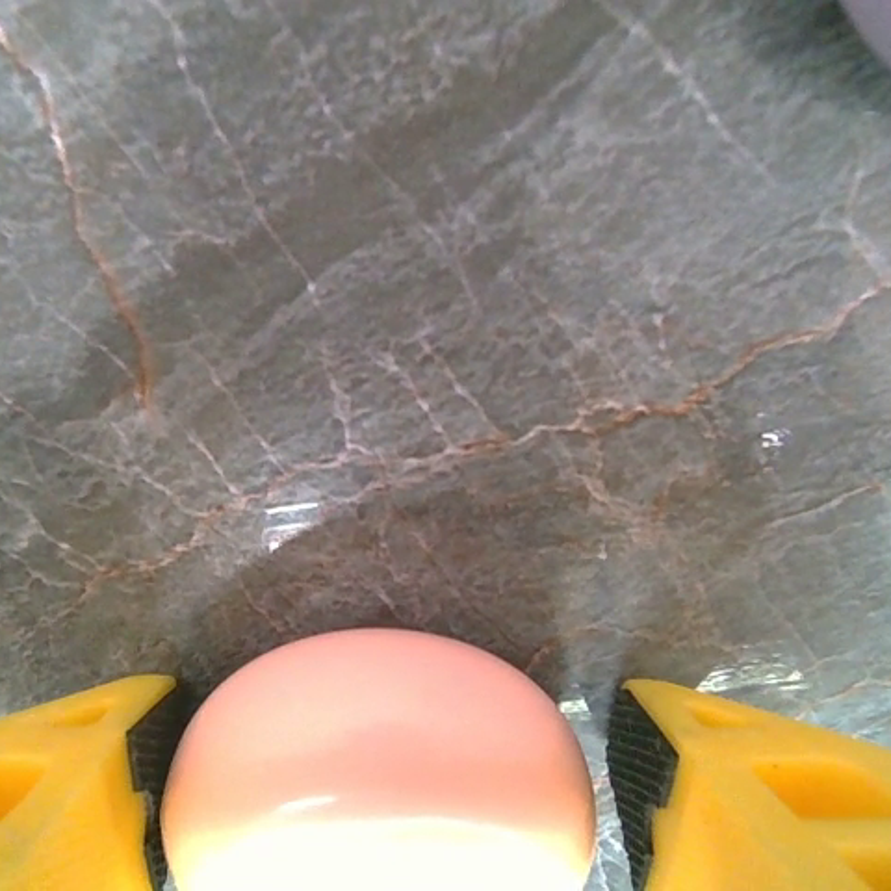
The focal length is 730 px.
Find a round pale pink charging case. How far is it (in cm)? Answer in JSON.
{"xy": [374, 760], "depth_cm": 7.0}
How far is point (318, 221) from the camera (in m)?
0.064
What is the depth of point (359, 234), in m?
0.065
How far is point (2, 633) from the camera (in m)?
0.087
